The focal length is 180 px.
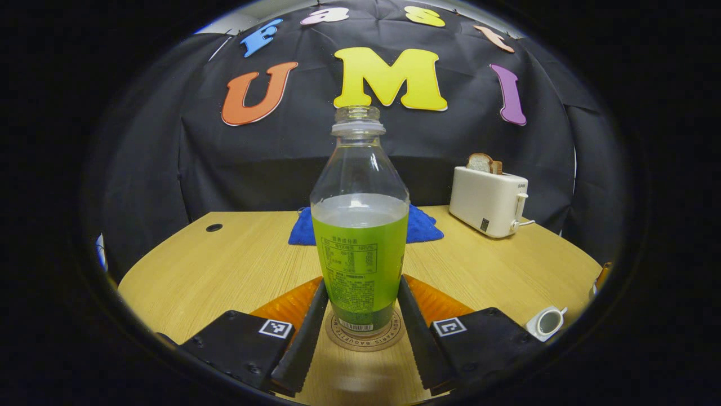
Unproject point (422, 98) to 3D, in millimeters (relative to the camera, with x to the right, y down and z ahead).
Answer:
(178, -344, 396)

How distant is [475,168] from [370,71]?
426 mm

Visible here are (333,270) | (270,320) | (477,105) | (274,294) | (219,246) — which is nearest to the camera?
(270,320)

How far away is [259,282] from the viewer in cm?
20.6

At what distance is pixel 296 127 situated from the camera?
1.398 ft

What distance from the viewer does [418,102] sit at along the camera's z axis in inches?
15.82

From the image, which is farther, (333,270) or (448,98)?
(448,98)

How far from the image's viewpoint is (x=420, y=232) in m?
0.35

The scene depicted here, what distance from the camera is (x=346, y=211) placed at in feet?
0.28

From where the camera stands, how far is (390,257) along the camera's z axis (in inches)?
3.76

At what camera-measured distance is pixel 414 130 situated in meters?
0.43

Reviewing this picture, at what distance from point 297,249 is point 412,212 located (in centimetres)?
29.0

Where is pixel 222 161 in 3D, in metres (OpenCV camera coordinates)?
(-0.451, -0.163, 0.437)

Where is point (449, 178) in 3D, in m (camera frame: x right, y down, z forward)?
(0.265, -0.091, 0.478)

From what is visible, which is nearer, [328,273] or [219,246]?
[328,273]

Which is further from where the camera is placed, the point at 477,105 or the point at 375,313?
the point at 477,105

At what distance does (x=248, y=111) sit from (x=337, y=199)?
57.0 cm

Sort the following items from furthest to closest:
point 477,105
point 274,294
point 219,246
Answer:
point 477,105, point 219,246, point 274,294

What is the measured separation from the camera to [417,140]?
0.43m

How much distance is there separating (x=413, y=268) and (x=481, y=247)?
0.537 feet

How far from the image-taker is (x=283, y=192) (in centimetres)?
48.5

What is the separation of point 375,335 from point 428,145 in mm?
487

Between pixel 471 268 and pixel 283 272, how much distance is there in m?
0.30
